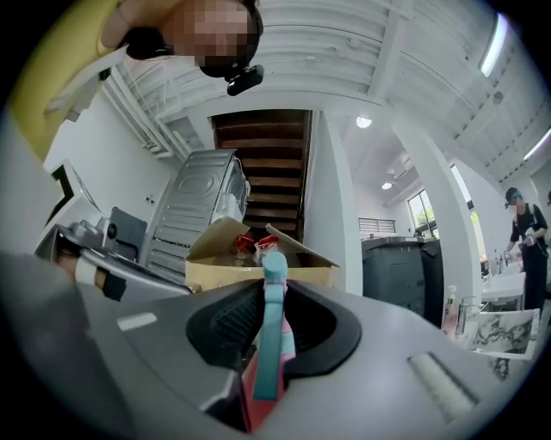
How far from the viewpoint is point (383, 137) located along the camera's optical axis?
3060 millimetres

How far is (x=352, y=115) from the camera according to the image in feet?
3.55

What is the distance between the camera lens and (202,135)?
1.48m

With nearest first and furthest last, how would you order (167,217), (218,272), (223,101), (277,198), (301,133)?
1. (218,272)
2. (167,217)
3. (223,101)
4. (301,133)
5. (277,198)

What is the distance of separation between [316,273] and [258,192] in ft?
6.02

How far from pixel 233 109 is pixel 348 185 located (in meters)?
1.45

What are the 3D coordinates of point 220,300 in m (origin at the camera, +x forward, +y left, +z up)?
(0.065, 0.033, -0.048)

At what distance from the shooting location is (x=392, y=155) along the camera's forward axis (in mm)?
3536

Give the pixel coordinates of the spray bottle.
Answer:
(271, 345)

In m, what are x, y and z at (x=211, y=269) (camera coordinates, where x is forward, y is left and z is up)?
(0.395, 0.222, -0.174)

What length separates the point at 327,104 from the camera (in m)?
1.04

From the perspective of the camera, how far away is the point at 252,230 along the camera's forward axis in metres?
2.40

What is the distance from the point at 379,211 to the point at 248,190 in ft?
23.97

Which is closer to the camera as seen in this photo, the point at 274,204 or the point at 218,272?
the point at 218,272

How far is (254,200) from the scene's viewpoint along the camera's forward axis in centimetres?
202.1

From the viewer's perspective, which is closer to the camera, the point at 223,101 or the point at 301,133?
the point at 223,101

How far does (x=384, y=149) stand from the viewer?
3420 mm

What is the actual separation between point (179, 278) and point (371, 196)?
810.1cm
